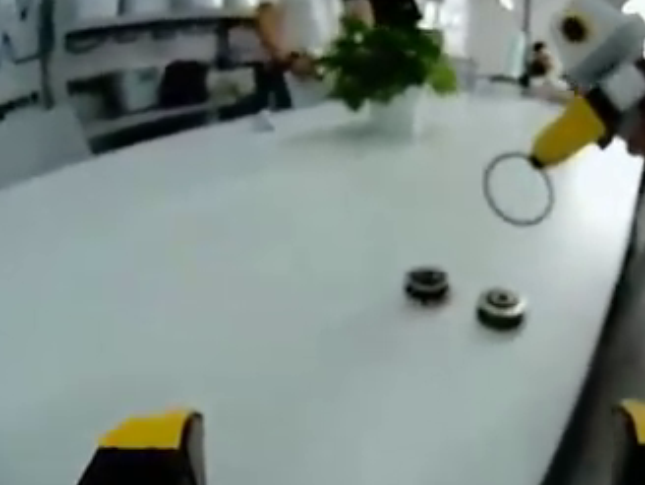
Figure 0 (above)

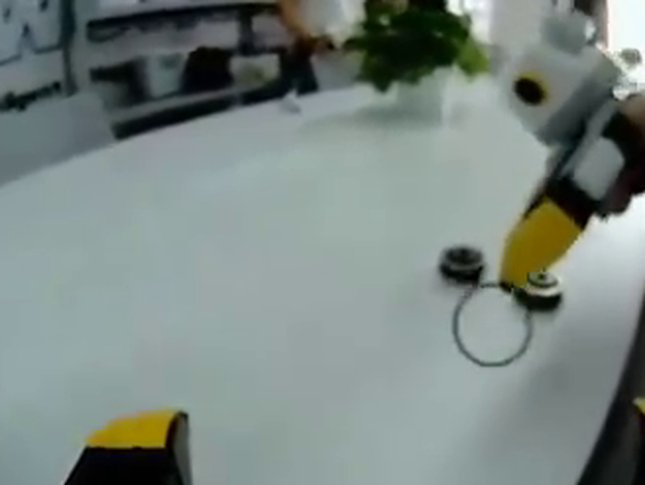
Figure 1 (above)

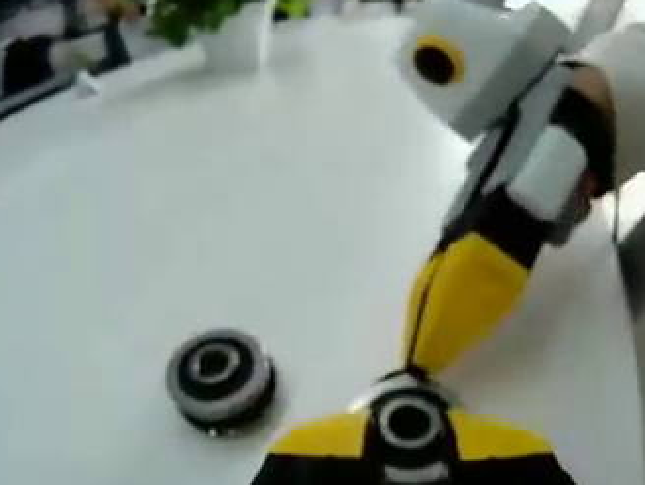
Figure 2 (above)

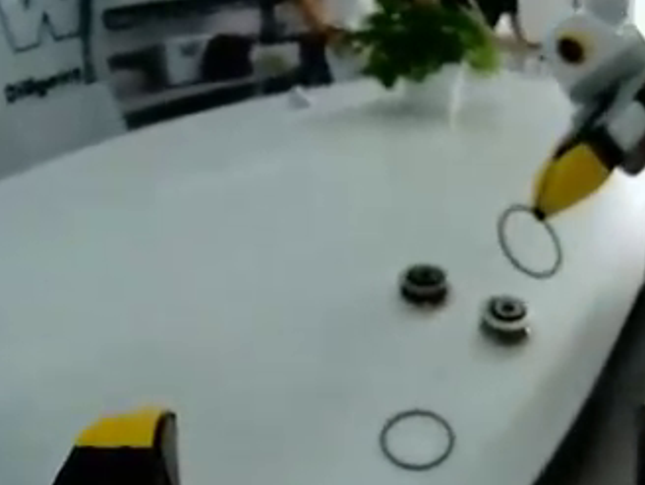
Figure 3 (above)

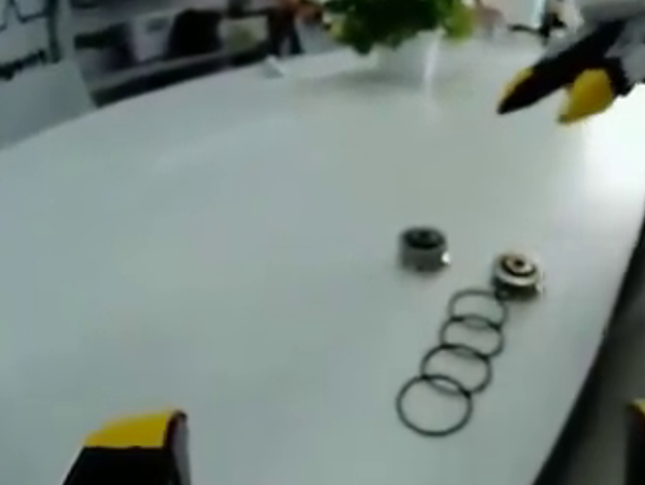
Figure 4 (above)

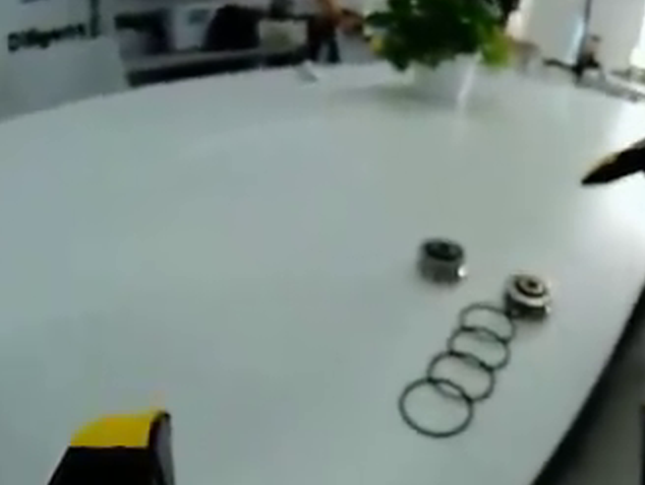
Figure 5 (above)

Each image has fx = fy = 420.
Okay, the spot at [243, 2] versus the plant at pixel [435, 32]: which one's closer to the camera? The plant at pixel [435, 32]
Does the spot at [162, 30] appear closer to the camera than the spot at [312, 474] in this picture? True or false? False
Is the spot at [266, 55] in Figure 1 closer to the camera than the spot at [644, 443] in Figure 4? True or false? False
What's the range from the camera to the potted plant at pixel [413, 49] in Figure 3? 33 in
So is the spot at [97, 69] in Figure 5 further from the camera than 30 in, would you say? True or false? True
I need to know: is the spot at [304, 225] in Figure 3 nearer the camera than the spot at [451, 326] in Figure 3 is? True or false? False
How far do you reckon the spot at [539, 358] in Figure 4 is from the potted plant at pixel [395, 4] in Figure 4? 32 in
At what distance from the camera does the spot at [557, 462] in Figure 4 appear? 7 in
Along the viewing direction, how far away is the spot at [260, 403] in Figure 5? 9 in
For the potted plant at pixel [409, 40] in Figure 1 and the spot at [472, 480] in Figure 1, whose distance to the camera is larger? The potted plant at pixel [409, 40] in Figure 1
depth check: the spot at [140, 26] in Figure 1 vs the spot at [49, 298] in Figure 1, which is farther The spot at [140, 26] in Figure 1
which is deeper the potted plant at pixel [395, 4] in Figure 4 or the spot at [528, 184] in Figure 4 The potted plant at pixel [395, 4] in Figure 4
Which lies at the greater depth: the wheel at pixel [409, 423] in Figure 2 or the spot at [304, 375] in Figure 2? The spot at [304, 375] in Figure 2
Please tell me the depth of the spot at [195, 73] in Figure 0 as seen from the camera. 89 in
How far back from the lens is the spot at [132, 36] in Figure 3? 87 in
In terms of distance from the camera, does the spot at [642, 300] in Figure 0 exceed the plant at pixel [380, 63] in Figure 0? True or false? False
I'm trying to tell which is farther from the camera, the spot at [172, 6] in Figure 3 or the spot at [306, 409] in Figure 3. The spot at [172, 6] in Figure 3
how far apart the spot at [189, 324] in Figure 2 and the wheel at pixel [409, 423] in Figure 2 5 in
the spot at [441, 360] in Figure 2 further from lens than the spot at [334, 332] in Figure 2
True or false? False
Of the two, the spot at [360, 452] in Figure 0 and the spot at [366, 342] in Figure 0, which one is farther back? The spot at [366, 342] in Figure 0
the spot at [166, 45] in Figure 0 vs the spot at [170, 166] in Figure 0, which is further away The spot at [166, 45] in Figure 0
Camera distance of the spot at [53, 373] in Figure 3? 12 in
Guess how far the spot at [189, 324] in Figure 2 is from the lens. 8 in
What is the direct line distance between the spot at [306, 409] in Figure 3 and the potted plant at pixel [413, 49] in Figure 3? 32 in
